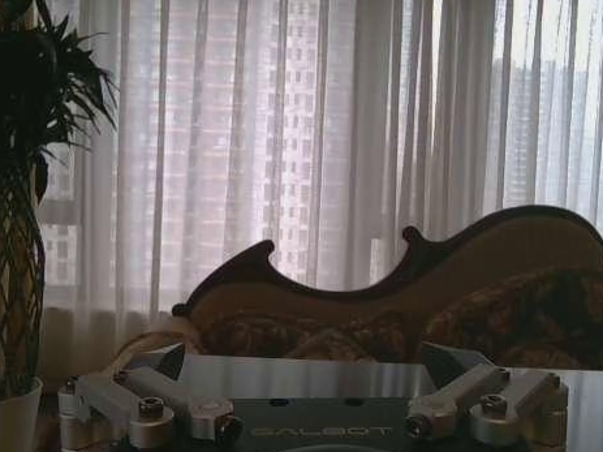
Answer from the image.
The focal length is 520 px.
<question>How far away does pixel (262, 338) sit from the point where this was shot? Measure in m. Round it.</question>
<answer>I'd say 1.7 m.</answer>
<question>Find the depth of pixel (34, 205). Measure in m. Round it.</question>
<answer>About 2.0 m.</answer>
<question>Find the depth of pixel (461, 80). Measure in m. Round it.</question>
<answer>Estimated at 2.6 m.</answer>
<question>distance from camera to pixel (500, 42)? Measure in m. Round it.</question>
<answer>Around 2.6 m.</answer>
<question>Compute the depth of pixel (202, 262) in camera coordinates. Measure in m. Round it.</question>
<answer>Maybe 2.5 m.</answer>
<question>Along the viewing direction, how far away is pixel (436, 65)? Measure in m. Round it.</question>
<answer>I'd estimate 2.6 m.</answer>
